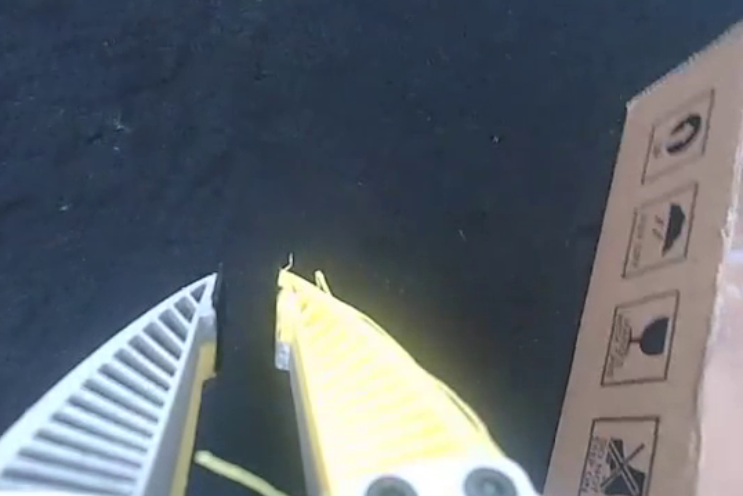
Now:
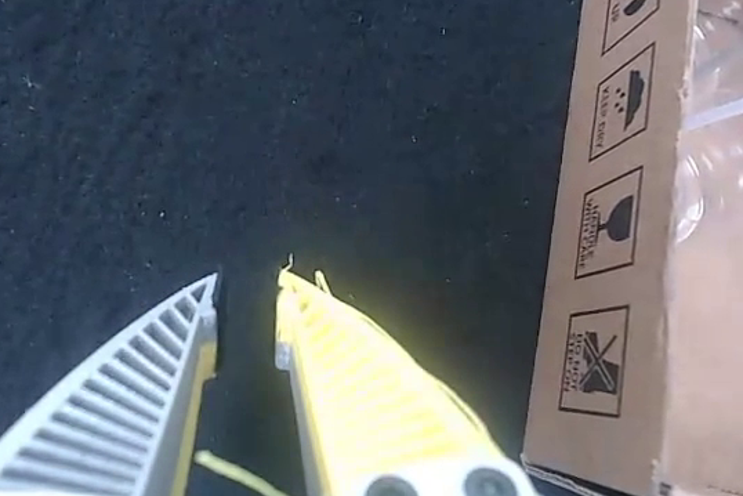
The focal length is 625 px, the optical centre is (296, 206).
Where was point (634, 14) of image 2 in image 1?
[677, 154]
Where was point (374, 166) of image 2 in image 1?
[422, 251]
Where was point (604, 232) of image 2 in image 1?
[635, 346]
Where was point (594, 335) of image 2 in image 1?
[619, 441]
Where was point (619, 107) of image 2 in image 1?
[657, 233]
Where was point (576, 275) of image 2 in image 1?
[603, 382]
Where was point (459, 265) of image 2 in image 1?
[490, 357]
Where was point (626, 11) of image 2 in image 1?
[669, 150]
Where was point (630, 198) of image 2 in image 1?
[665, 318]
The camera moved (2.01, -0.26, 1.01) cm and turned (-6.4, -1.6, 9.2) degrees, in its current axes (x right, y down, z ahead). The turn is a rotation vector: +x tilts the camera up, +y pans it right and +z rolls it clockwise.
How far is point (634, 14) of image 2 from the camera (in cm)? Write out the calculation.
Same point in image 1: (677, 154)
Lens distortion: small
Without the rotation = (677, 154) rotated by (6.4, 1.6, -9.2) degrees = (690, 17)
Parallax in x = 690 - 634 = 56 px
Pixels from centre = 690 - 296 = 394 px
Depth = (focal length * move right - pixels from centre * move ahead) / parallax = (625 * 2.01 - 394 * 1.01) / 56 = (1256.25 - 397.94) / 56 = 858.31 / 56 = 15.3 cm
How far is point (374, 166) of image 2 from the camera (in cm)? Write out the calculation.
Same point in image 1: (422, 251)
Lens distortion: small
Without the rotation = (422, 251) rotated by (6.4, 1.6, -9.2) degrees = (440, 159)
Parallax in x = 440 - 374 = 66 px
Pixels from centre = 440 - 296 = 144 px
Depth = (focal length * move right - pixels from centre * move ahead) / parallax = (625 * 2.01 - 144 * 1.01) / 66 = (1256.25 - 145.44) / 66 = 1110.81 / 66 = 16.8 cm
